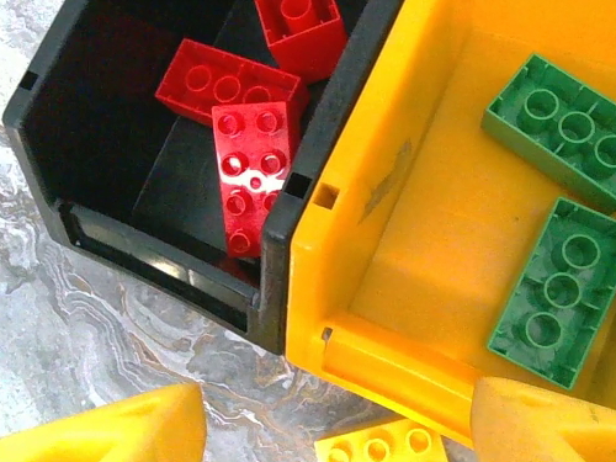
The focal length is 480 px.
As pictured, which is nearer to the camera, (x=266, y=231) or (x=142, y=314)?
(x=266, y=231)

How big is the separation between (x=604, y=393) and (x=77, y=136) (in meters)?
0.225

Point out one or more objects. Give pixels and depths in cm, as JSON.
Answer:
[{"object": "black bin", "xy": [86, 37], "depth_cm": 18.5}, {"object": "yellow bin", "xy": [455, 235], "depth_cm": 20.3}]

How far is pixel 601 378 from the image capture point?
173 mm

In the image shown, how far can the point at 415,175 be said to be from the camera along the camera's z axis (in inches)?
8.31

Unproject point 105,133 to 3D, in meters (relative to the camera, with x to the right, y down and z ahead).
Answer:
(-0.088, -0.042, 0.212)

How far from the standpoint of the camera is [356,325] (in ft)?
0.572

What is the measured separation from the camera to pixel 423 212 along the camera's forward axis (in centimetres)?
20.8

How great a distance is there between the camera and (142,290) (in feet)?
0.787

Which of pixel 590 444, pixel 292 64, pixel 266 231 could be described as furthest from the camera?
pixel 292 64

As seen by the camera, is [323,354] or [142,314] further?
[142,314]

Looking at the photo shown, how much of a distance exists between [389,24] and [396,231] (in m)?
0.090

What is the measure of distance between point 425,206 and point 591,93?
0.256 ft

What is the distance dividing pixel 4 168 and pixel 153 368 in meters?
0.145

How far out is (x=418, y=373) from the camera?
0.158 metres

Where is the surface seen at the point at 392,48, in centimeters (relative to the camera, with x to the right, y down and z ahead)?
(2.6, -5.6, 14.5)

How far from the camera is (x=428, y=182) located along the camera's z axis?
0.209 meters

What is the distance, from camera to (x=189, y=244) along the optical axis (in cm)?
22.2
